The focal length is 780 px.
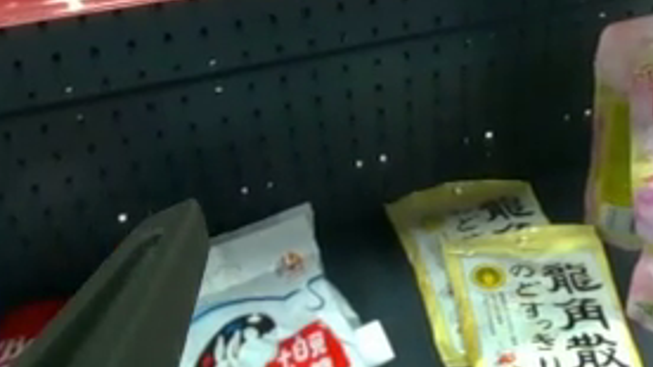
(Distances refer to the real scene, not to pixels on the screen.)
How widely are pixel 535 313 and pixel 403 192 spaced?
18.6cm

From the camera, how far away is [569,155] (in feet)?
2.362

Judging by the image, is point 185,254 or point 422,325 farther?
point 422,325

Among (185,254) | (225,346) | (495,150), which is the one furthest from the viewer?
(495,150)

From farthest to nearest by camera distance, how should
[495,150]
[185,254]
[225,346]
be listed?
[495,150], [225,346], [185,254]

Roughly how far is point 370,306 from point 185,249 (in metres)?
0.503

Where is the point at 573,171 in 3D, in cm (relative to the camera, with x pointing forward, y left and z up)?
(71.3, -23.4, 1.2)

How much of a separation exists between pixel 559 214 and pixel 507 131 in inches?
3.49

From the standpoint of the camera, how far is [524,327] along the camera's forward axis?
0.551 m

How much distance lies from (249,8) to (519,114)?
9.91 inches

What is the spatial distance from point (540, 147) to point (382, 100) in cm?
16.5

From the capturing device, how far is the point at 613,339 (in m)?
0.542

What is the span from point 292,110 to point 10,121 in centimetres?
19.9

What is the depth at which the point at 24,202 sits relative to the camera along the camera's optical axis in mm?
634

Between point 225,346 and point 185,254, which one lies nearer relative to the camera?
point 185,254

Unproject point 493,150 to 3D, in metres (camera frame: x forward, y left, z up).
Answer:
(0.700, -0.153, 0.030)

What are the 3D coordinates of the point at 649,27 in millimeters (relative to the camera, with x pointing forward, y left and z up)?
(536, -229, 111)

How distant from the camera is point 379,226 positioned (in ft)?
2.243

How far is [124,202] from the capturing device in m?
0.653

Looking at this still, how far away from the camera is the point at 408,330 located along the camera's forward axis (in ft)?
1.941

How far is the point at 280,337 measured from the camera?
0.547 m

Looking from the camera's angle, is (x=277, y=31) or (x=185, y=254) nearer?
(x=185, y=254)

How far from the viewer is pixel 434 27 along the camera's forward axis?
629 millimetres
